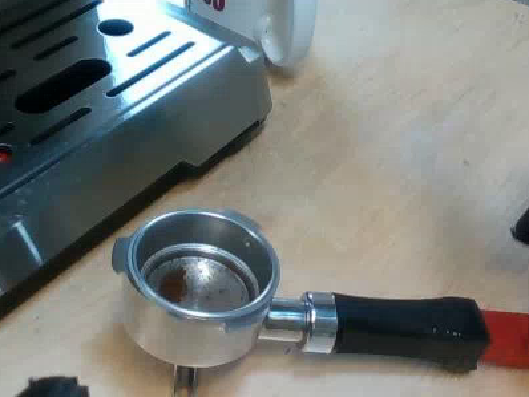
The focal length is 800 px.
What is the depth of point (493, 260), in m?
0.422
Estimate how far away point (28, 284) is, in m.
0.374
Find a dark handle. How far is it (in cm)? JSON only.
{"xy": [443, 332], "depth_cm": 34.4}
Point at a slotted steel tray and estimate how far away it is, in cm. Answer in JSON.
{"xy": [44, 108], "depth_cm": 39.3}
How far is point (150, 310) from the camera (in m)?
0.292
